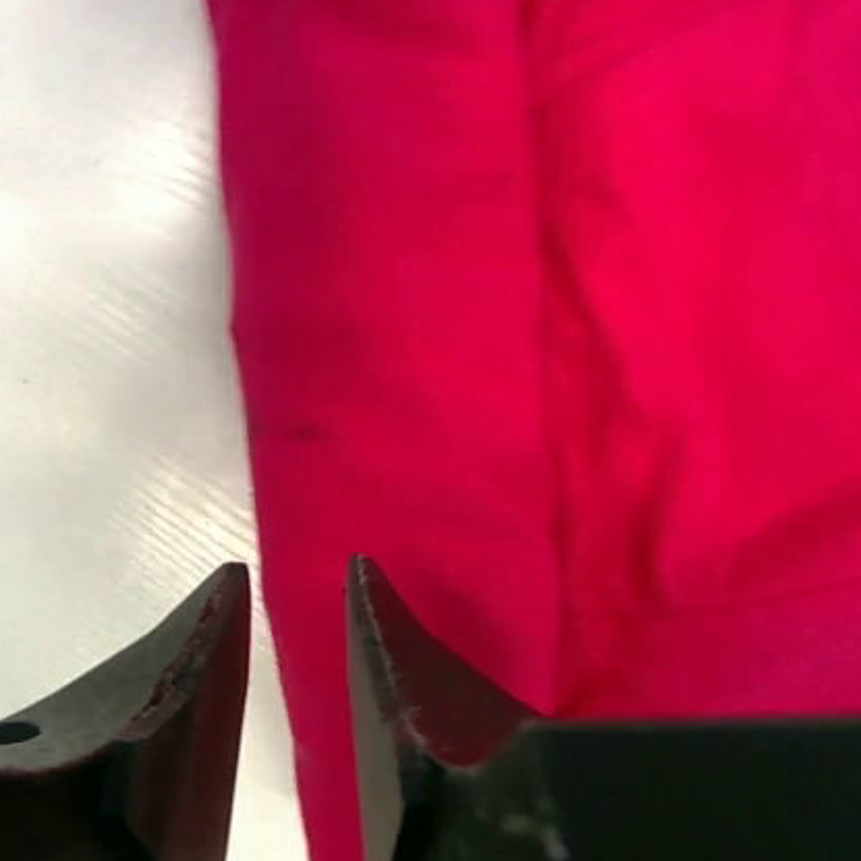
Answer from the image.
How far are the tips of the gripper jaws from the red cloth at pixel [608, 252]? Answer in metres. Just the number.

0.123

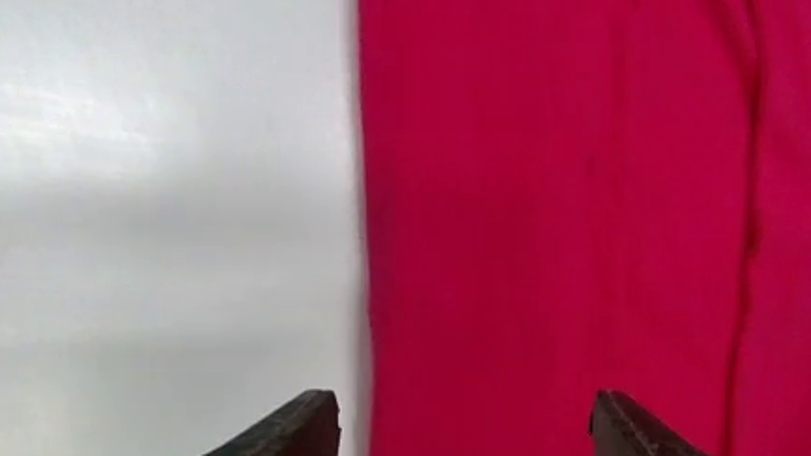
How far are the tips of the gripper jaws from the red cloth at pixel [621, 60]? Answer in metres. Just the number.

0.180

